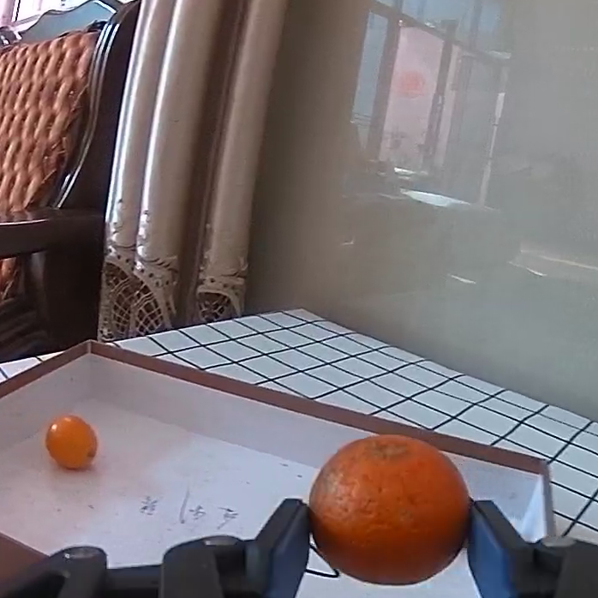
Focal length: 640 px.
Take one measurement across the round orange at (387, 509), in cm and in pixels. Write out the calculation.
Actual span ≈ 3.5 cm
Edges: (375, 584), (400, 434)
Span in pixels = √((400 − 375)² + (584 − 434)²) = 152 px
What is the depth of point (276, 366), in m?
0.600
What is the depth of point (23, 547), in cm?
22.1
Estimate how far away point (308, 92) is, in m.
0.770
